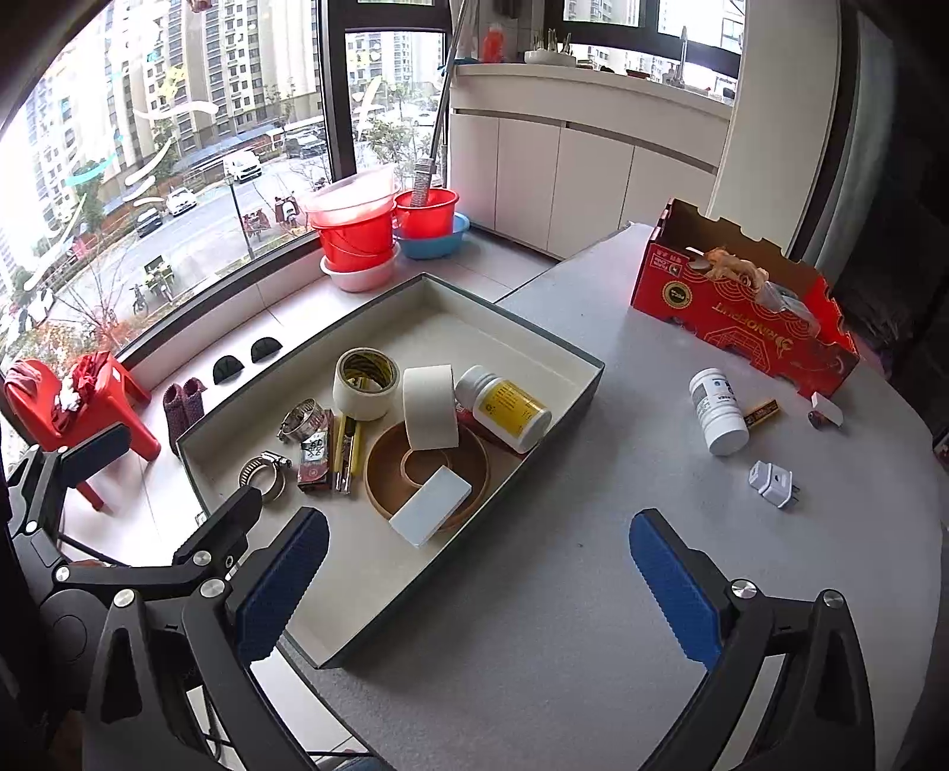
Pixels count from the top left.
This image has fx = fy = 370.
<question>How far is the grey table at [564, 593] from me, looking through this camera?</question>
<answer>20.1 centimetres.</answer>
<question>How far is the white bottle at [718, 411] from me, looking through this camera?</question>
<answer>25.2 centimetres.</answer>
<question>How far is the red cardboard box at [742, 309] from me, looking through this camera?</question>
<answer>30.5 centimetres.</answer>
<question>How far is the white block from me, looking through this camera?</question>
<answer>20.5 centimetres.</answer>
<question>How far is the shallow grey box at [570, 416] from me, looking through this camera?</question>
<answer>26.2 centimetres.</answer>
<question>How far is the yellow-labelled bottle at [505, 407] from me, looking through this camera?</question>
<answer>23.1 centimetres.</answer>
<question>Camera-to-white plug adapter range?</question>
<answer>22.6 centimetres.</answer>
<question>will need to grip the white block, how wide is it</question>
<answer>2.4 centimetres.</answer>
